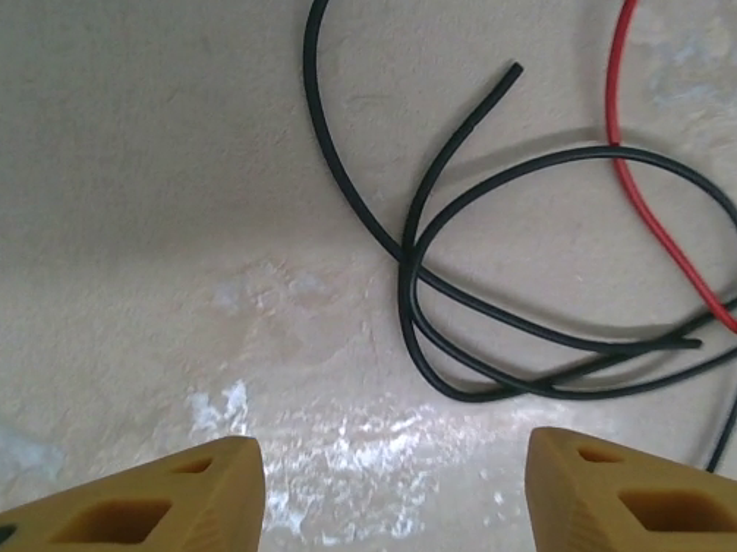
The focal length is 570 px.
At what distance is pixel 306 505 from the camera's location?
0.533ft

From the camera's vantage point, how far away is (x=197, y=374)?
14.9cm

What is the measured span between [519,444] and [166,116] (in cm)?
13.2

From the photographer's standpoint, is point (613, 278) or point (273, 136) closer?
point (273, 136)

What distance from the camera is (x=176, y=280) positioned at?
0.470ft

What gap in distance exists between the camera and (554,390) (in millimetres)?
165

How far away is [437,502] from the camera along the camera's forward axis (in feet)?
0.555

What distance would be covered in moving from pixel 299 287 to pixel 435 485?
0.234 ft

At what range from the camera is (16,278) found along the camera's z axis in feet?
0.450

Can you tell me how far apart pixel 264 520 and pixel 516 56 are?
0.468ft

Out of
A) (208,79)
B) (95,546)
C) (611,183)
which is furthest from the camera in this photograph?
(611,183)

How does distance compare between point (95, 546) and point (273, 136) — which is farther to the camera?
point (273, 136)

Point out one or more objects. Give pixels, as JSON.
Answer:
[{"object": "red strand", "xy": [641, 207]}]

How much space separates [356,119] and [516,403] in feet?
0.303

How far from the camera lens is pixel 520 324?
15.6 cm

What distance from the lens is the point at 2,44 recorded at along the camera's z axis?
0.413 feet

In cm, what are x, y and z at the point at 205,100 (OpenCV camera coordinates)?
(-3.9, -4.2, 13.5)

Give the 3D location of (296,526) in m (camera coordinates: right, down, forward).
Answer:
(-0.020, 0.070, 0.163)
